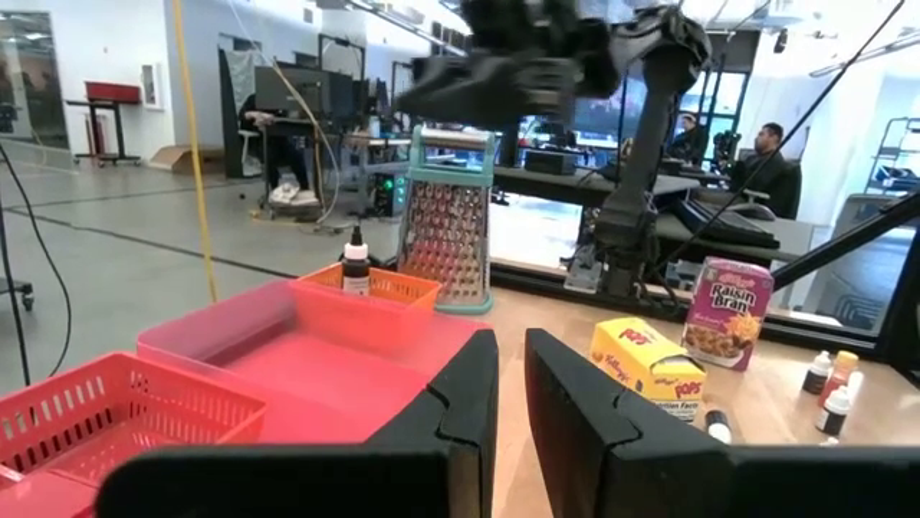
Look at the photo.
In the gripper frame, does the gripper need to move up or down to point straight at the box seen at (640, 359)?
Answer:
Shift down.
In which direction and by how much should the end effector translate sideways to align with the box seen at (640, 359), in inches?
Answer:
3.9 inches to the right, more or less.
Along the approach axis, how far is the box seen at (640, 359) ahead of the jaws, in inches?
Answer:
About 6.1 inches, forward only.
